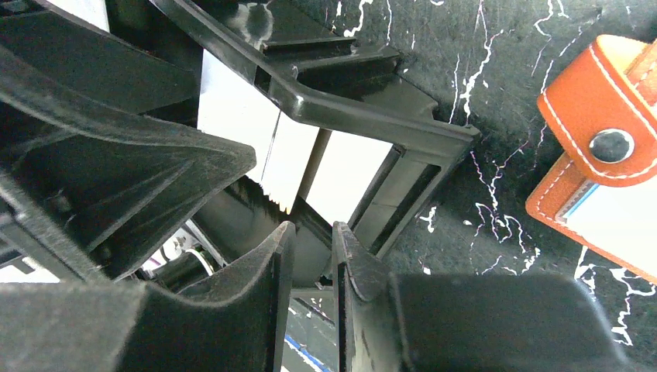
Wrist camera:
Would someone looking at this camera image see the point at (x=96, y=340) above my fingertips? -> no
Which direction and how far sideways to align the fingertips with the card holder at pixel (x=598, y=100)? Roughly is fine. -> right 8 centimeters
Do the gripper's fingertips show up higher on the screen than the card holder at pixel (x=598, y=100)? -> no
